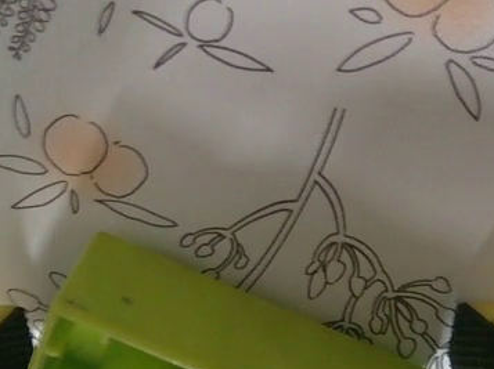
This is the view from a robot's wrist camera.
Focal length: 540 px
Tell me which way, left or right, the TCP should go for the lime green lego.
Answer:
left
